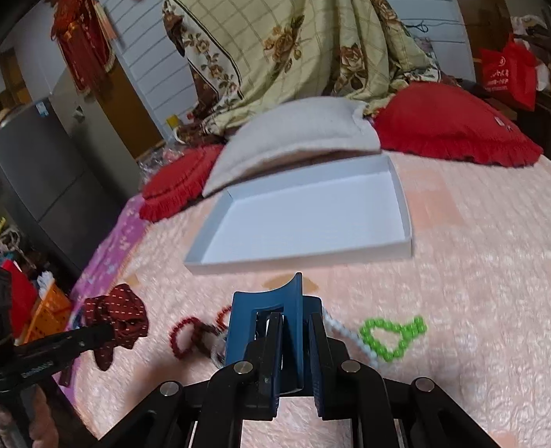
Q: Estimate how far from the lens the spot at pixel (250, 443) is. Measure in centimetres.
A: About 15.6 centimetres from the camera.
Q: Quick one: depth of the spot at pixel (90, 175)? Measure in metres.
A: Estimated at 1.284 metres.
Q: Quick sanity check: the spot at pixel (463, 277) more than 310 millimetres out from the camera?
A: No.
